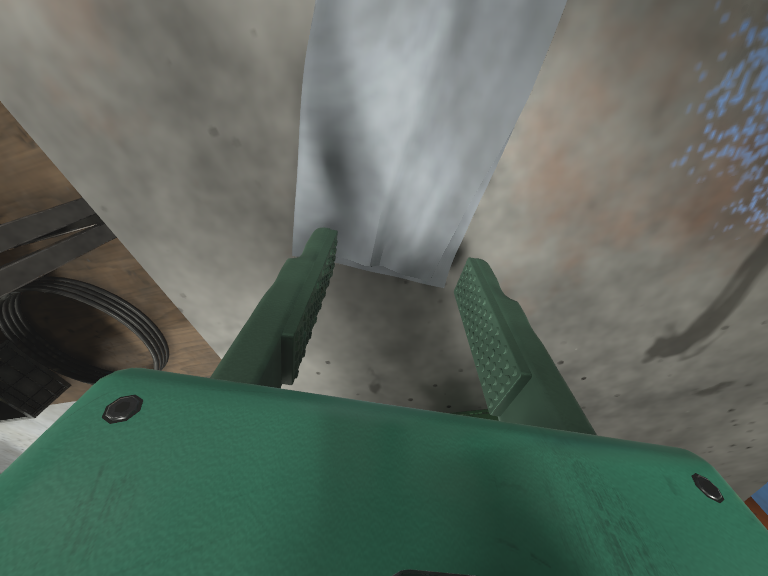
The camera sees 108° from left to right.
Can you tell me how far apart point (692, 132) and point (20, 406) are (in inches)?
76.66

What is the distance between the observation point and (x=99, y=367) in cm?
119.2

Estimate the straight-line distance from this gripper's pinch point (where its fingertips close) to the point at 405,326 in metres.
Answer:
0.07

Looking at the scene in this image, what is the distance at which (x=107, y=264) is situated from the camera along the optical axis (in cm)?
88.9

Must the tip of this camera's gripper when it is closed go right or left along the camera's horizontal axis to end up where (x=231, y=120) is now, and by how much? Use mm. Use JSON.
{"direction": "left", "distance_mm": 77}

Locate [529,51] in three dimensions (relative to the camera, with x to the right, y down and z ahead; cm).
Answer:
(5.5, -9.0, 10.6)

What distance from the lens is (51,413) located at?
189.6 centimetres

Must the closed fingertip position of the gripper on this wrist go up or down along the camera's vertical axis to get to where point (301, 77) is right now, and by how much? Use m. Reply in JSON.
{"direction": "up", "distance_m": 0.071}

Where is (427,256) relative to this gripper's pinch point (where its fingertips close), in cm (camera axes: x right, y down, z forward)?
(1.7, -0.1, 1.3)

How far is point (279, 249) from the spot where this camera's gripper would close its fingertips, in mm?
72

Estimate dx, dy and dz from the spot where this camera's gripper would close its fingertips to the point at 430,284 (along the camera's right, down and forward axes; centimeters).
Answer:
(2.1, 1.4, 2.6)

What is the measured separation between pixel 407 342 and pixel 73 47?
0.22m

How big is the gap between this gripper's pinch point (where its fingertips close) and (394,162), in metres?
0.04

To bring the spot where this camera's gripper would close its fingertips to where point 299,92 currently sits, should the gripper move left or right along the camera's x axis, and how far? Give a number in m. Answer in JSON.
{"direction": "left", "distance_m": 0.044}

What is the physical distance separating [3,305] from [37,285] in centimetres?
20.1

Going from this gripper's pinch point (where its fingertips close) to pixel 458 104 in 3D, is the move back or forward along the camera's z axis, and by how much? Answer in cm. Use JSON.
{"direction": "back", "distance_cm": 2.9}

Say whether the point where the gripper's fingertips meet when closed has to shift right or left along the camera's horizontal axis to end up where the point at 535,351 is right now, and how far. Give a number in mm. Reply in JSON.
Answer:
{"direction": "right", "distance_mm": 39}

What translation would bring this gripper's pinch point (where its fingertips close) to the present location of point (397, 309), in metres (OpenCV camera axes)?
(0.001, 0.031, 0.041)

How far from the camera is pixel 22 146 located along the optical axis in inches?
27.38

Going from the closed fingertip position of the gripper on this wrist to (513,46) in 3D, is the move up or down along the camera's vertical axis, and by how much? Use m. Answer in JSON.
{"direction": "up", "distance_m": 0.073}
